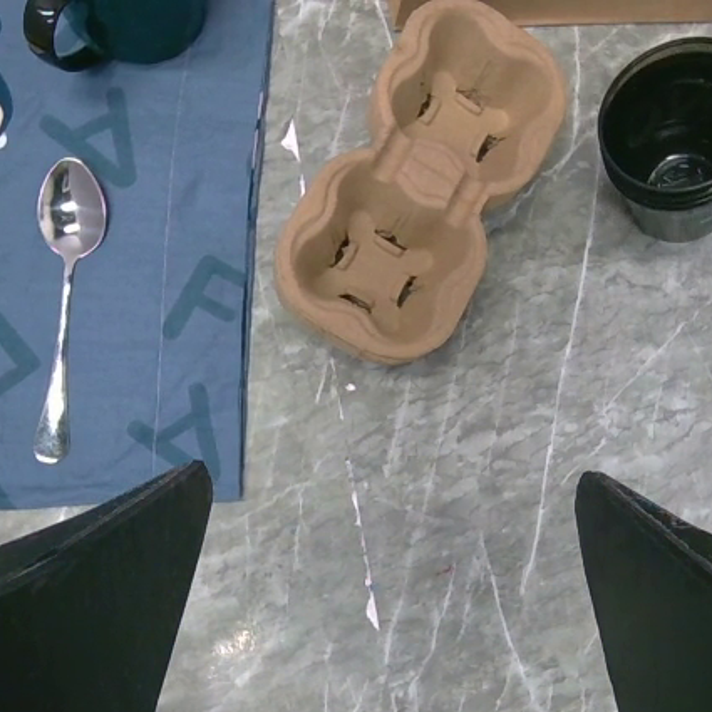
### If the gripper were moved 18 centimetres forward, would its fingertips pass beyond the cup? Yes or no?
no

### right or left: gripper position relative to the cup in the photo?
left

